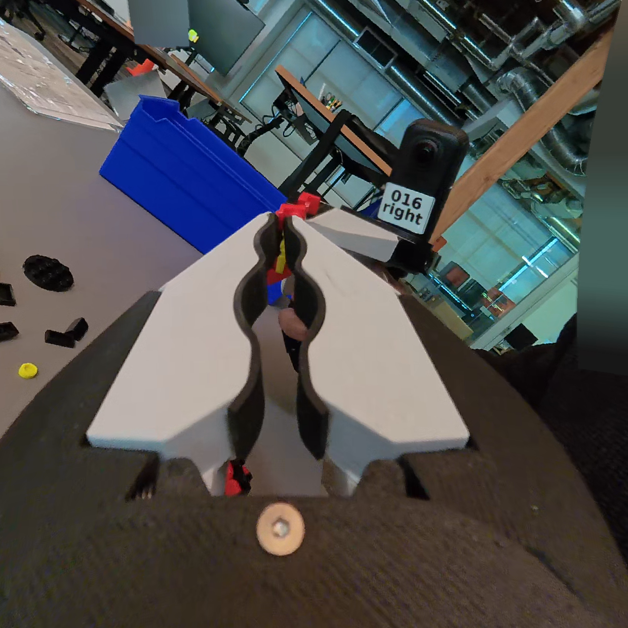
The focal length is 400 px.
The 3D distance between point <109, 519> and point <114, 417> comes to 1.9 centimeters.
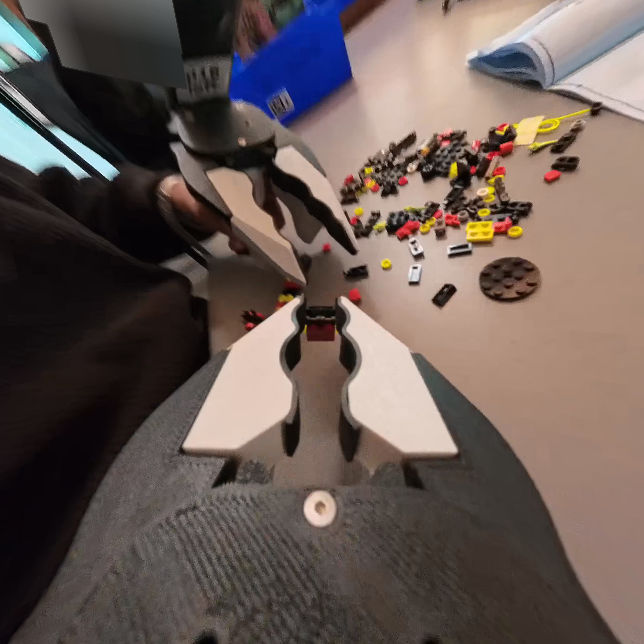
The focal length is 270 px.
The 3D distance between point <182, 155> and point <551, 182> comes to 26.1 centimeters.
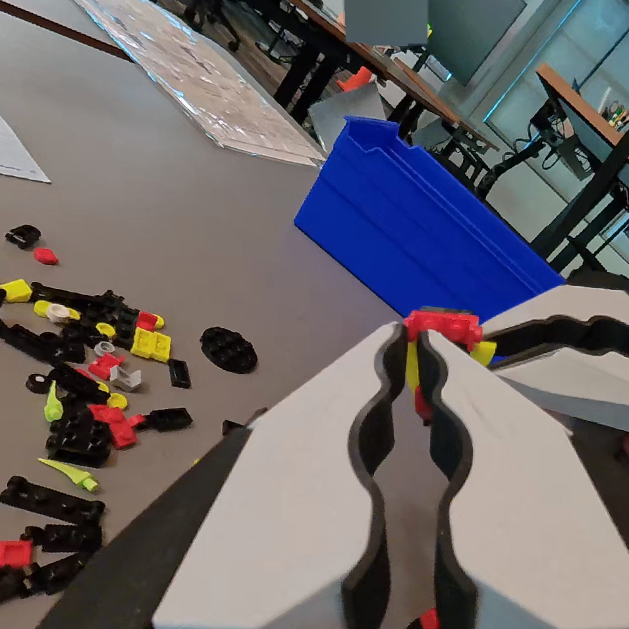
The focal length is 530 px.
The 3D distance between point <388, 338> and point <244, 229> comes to 32.7 centimeters.
